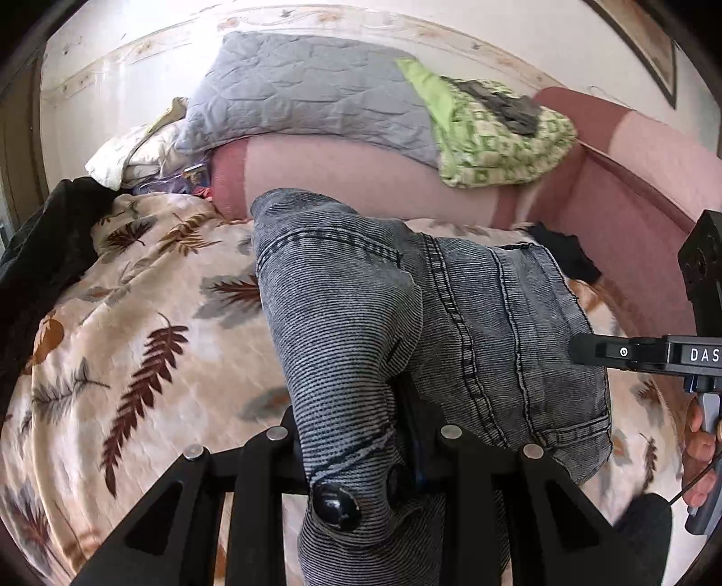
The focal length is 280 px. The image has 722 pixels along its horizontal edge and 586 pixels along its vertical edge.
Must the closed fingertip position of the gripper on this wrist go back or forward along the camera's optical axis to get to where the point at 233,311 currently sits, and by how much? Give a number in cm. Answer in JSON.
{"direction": "forward", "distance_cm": 19.2}

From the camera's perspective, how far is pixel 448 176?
1.696 feet

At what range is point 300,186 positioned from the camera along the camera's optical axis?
527 mm

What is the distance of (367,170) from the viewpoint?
53.3cm

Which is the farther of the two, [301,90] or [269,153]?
[269,153]

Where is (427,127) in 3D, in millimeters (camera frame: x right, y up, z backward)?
(140, 376, -472)

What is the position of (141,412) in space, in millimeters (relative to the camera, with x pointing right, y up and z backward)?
(-221, -104, -200)

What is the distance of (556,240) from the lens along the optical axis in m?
0.56

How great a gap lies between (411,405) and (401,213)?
575 millimetres

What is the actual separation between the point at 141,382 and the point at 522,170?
2.648ft

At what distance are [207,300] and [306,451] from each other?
1.077 ft

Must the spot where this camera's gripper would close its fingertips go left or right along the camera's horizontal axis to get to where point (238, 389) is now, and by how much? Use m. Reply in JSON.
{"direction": "left", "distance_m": 0.121}

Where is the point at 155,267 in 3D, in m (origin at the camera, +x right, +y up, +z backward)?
(-0.316, 0.066, -0.342)

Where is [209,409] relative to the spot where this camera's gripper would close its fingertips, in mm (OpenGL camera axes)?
(-144, -61, -95)

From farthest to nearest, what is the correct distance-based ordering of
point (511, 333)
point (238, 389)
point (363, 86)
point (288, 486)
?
point (363, 86)
point (238, 389)
point (511, 333)
point (288, 486)

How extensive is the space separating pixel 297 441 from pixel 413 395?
3.9 centimetres

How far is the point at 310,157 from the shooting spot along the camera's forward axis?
505 mm

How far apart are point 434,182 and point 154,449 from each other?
662 mm

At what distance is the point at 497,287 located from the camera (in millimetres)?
151

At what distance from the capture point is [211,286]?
351 millimetres

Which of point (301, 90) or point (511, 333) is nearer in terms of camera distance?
point (511, 333)

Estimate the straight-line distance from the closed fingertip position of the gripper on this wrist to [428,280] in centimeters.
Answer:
6.3

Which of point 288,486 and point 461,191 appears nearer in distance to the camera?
point 288,486

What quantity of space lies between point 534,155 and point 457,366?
63.5 centimetres

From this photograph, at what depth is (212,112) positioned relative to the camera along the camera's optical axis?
0.39 meters

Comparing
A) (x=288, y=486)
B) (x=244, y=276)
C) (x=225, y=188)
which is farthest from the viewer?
(x=225, y=188)

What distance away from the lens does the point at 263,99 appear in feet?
1.32
